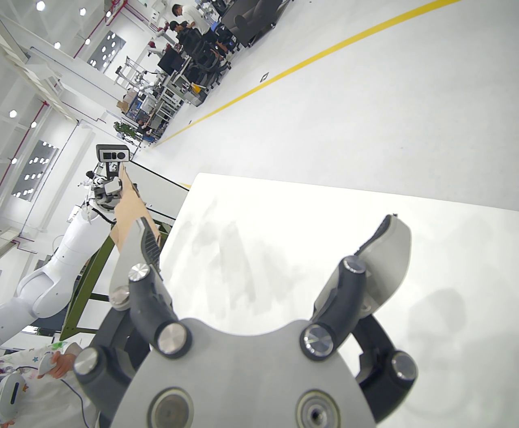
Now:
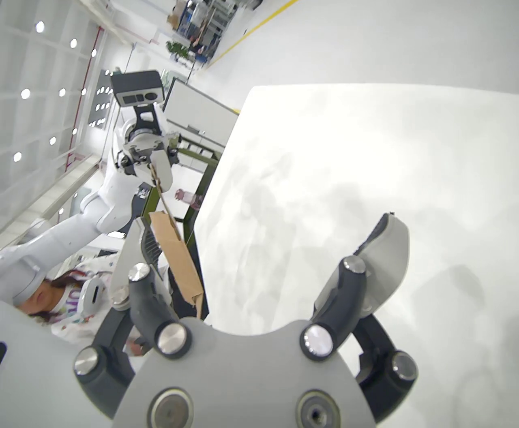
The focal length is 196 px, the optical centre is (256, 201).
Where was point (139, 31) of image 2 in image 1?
[86, 110]
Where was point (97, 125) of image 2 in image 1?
[23, 195]
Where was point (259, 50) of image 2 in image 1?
[204, 136]
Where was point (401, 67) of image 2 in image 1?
[311, 156]
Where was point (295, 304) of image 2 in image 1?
hidden
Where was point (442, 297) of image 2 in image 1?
hidden
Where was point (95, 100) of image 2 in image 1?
[26, 169]
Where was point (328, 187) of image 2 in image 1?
[260, 249]
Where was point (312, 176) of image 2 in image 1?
[249, 241]
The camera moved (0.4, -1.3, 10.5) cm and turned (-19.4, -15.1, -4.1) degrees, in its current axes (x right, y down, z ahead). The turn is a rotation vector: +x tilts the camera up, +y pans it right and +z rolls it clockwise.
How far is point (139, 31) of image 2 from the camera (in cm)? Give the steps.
Same point in image 1: (86, 110)
Lens distortion: too large to triangulate
Depth by eye ≈ 489.2 cm
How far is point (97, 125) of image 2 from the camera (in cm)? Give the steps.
Same point in image 1: (23, 195)
Lens distortion: too large to triangulate
Depth by eye ≈ 557.3 cm
